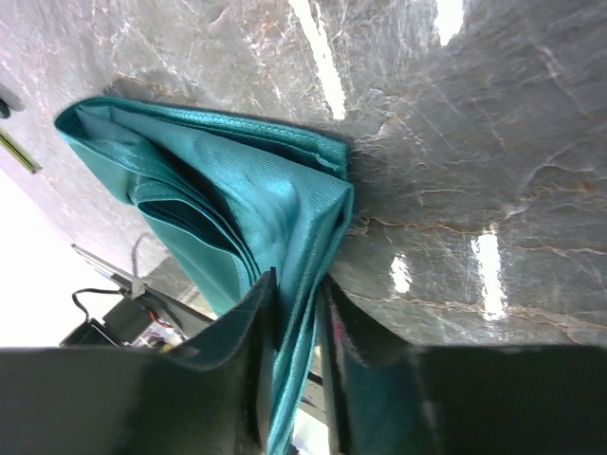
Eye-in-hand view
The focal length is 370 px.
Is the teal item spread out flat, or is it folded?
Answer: It is folded, with loose folds bunching up in places.
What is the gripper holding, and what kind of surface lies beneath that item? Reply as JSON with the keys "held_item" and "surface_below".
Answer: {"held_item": "teal cloth", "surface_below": "grey stone-like surface"}
Camera-to-pixel x=15, y=145 range?
Answer: around 40.4 centimeters
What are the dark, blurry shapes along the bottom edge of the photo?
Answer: The gripper's fingers
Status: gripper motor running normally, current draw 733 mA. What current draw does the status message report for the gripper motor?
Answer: The reported current draw is 733 mA.
